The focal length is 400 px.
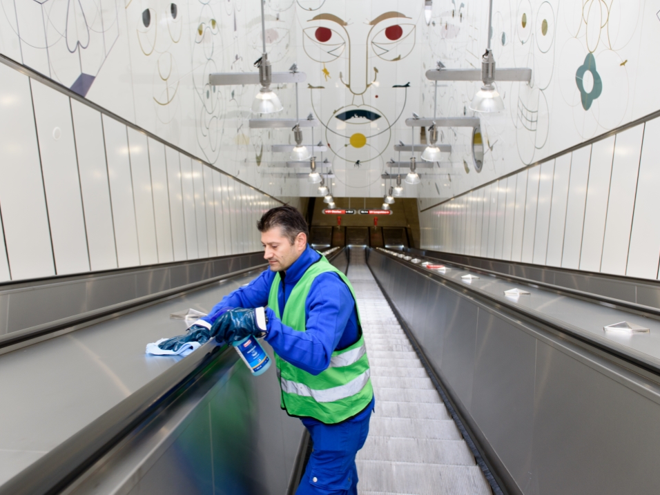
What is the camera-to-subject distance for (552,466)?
1.91 meters

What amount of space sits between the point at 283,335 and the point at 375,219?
1206 inches

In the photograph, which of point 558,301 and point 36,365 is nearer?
point 36,365

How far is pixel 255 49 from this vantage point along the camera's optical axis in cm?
1262

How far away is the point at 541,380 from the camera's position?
2.10m

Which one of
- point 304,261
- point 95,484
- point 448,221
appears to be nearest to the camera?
point 95,484

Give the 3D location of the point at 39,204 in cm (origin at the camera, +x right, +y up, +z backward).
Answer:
(-272, 40, -377)

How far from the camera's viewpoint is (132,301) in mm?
2492

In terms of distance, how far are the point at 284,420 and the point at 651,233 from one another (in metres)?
4.50

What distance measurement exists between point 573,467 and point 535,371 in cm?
51

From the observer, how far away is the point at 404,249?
26939mm

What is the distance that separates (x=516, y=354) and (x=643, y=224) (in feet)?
11.1

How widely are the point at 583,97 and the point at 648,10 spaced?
4.83 feet

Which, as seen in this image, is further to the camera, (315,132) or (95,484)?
(315,132)

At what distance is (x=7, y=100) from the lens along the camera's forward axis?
3.45m

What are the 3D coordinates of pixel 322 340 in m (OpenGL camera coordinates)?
(-0.03, -0.35, -1.52)

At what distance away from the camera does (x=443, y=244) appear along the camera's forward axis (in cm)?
1680

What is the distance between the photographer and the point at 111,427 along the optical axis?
1069 millimetres

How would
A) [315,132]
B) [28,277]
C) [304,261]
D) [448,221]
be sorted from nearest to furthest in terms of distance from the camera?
[304,261], [28,277], [448,221], [315,132]

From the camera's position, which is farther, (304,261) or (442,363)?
(442,363)

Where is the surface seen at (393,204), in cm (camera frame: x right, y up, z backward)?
(511, 348, -3233)

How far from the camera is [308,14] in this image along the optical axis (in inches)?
701

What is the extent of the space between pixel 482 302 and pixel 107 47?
506 cm
